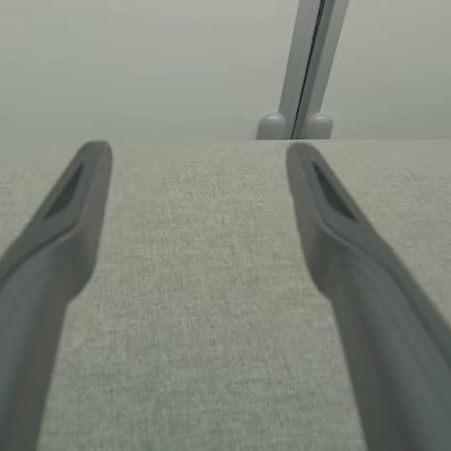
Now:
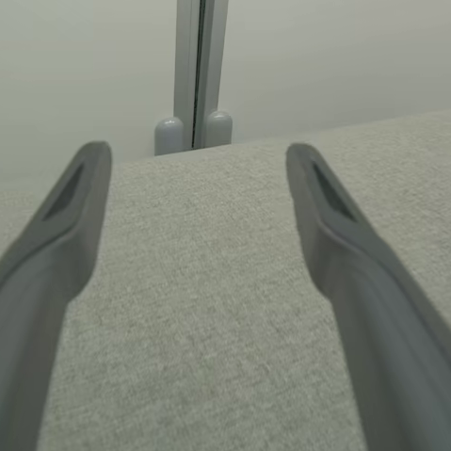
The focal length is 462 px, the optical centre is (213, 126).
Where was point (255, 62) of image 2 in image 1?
[363, 71]
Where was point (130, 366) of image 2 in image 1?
[272, 282]
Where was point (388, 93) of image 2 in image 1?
out of view
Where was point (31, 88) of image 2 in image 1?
[159, 69]
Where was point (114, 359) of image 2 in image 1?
[258, 275]
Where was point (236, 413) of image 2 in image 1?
hidden
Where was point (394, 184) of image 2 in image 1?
out of view
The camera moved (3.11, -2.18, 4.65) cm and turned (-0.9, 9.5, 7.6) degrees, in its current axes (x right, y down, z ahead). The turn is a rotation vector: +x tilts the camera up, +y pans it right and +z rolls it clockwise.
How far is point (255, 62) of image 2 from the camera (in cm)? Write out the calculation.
In image 1: (363, 71)
Lens distortion: small
Corrected for the turn = (363, 71) rotated by (0.9, -9.5, -7.6) degrees = (274, 52)
Disparity in x = 274 - 255 = 19 px
Pixels from centre = 274 - 213 = 61 px
Depth = (focal length × move right - pixels from centre × move ahead) / disparity = (462 × 3.11 - 61 × 4.65) / 19 = (1436.82 - 283.65) / 19 = 1153.17 / 19 = 60.7 cm
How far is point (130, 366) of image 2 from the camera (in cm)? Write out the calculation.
In image 1: (272, 282)
Lens distortion: small
Corrected for the turn = (272, 282) rotated by (0.9, -9.5, -7.6) degrees = (214, 268)
Disparity in y = 268 - 366 = -98 px
Pixels from centre = 268 - 126 = 142 px
Depth = (focal length × move down - pixels from centre × move ahead) / disparity = (462 × (-2.18) - 142 × 4.65) / (-98) = (-1007.16 - 660.3) / (-98) = -1667.46 / (-98) = 17.0 cm
